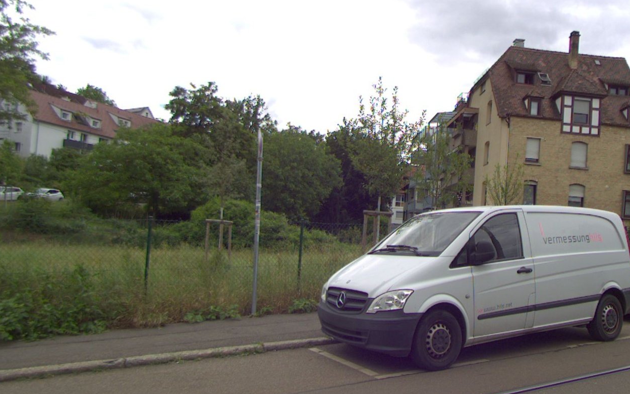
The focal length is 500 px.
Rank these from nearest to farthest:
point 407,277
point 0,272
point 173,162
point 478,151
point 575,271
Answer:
point 407,277, point 575,271, point 0,272, point 478,151, point 173,162

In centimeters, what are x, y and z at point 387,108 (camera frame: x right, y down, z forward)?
(169, -197, 1152)

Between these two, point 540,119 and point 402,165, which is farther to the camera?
point 540,119

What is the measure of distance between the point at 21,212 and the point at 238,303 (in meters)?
31.5

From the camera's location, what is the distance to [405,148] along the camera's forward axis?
39.6ft

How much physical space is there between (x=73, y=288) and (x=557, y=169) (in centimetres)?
3410

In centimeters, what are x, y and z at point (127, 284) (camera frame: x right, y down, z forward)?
(-279, 127, 767)

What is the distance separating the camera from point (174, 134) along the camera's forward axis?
146ft

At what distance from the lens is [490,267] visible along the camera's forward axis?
5.73 m

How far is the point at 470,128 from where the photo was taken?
4004 centimetres

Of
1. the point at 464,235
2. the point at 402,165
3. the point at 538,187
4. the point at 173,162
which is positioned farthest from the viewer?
the point at 173,162

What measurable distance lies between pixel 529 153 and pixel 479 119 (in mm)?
5684

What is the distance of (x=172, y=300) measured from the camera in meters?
7.98

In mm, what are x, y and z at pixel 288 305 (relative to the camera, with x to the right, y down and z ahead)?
(-440, 1829, 8660)

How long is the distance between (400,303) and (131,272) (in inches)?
178

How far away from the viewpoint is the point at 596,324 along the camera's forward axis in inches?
262

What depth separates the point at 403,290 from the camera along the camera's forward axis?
17.0 feet

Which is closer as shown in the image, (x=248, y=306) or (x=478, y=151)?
(x=248, y=306)

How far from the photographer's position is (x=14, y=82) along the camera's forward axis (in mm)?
29872

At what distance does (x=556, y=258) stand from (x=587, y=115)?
109 feet

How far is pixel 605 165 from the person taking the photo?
112 feet

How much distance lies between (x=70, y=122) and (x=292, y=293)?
7849cm

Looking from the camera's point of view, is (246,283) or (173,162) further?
(173,162)
